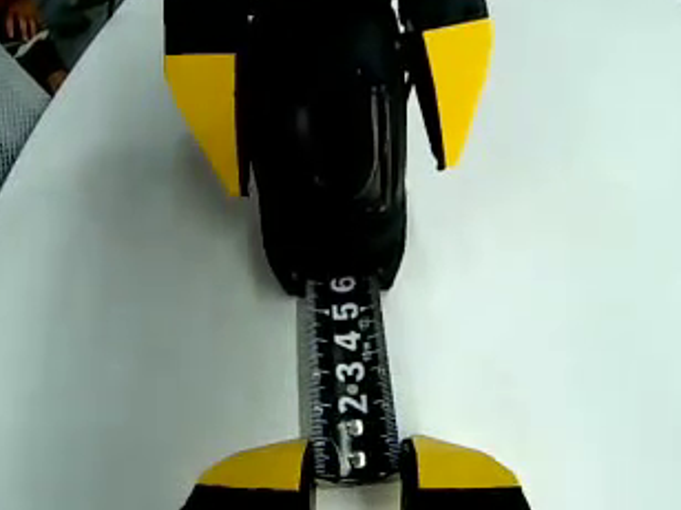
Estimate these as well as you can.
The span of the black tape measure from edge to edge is 2.4 centimeters.
